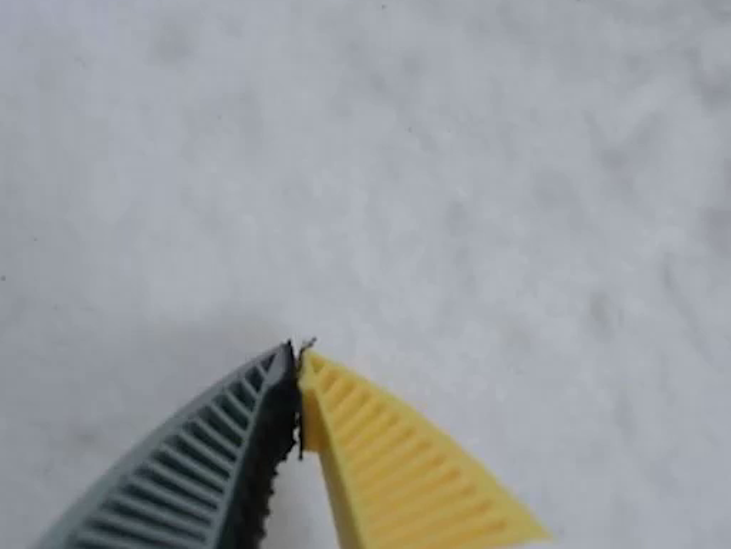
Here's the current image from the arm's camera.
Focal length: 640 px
From the viewpoint of this shot, is the surface at (458, 190) under 8 in away? Return a boolean. -> True
From the viewpoint of this shot, is the surface at (305, 197) under 7.4 in away? Return a boolean. -> True
From the viewpoint of this shot, is the surface at (456, 33) under 9 in away? Return a boolean. -> True
From the viewpoint of this shot, is the surface at (698, 237) under 10 in away? Return a boolean. -> True
From the viewpoint of this shot, is the surface at (631, 418) under 8 in away? Return a boolean. -> True
From the viewpoint of this shot, is the surface at (720, 531) under 3 in away? Return a boolean. -> False
Tell me if the surface at (130, 173) is nearer to the camera than 10 in. Return a boolean. -> True
